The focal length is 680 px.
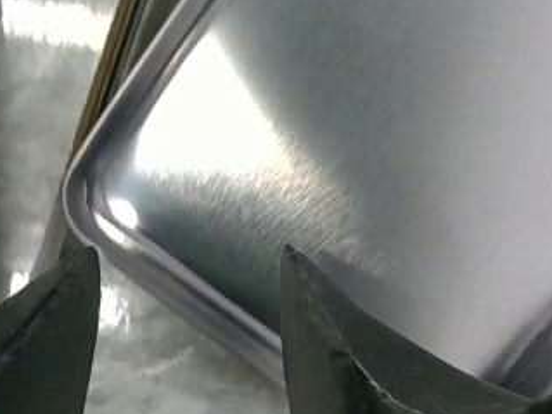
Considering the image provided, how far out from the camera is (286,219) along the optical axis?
0.185m

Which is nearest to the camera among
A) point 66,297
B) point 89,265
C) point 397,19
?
point 66,297

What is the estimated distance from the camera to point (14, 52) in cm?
18.4

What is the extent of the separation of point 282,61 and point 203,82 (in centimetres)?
2.2

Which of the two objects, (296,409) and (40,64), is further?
(40,64)

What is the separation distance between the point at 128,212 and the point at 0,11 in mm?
67

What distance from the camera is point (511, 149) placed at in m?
0.184

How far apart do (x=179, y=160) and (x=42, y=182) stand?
4.1 centimetres

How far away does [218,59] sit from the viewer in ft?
0.589

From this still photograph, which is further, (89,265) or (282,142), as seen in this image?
(282,142)

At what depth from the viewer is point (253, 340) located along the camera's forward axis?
190 mm

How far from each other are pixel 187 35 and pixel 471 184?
85mm

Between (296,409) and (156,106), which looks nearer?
(296,409)

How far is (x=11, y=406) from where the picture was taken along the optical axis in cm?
8.5

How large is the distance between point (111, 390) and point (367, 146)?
0.328ft

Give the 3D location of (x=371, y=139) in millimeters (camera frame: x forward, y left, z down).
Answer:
(182, -25, -18)

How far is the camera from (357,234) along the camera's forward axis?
0.608ft

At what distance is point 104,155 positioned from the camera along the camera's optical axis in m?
0.182

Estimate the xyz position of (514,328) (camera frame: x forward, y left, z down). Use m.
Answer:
(0.188, -0.063, 0.032)

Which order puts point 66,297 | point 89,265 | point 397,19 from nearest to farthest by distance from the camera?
point 66,297 → point 89,265 → point 397,19

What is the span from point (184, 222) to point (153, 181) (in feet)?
0.046

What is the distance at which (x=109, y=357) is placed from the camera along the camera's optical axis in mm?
193

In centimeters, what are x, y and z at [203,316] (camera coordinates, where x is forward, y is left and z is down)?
(18.9, 2.0, 3.0)
